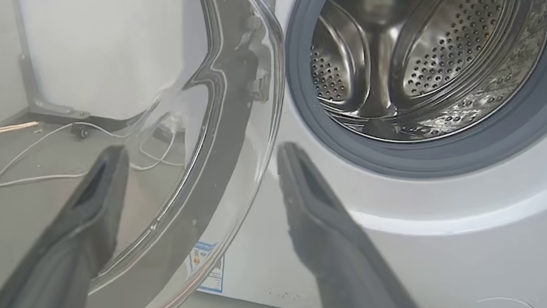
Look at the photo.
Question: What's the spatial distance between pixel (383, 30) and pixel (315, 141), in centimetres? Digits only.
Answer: 41

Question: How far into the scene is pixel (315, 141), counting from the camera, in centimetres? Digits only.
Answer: 54

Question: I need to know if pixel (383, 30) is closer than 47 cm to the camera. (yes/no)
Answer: No

